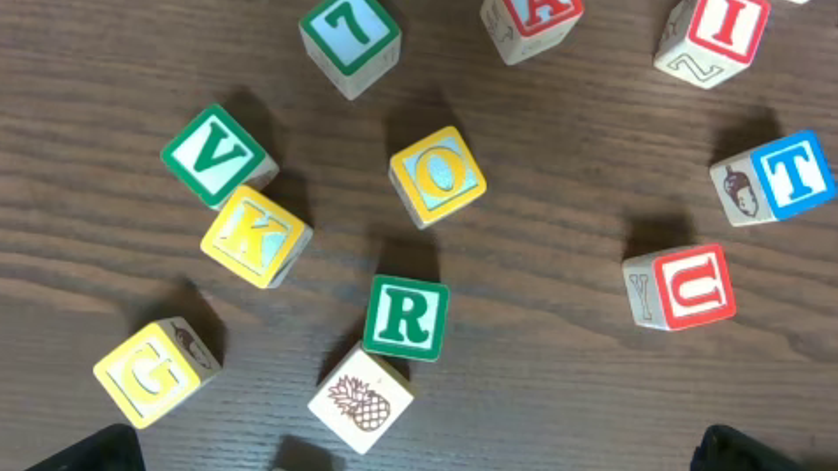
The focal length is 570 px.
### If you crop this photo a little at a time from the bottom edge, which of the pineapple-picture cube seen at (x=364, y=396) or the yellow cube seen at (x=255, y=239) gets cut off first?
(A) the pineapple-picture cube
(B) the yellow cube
A

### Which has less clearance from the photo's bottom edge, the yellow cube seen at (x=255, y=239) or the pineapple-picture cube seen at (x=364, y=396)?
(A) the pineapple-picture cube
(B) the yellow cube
A

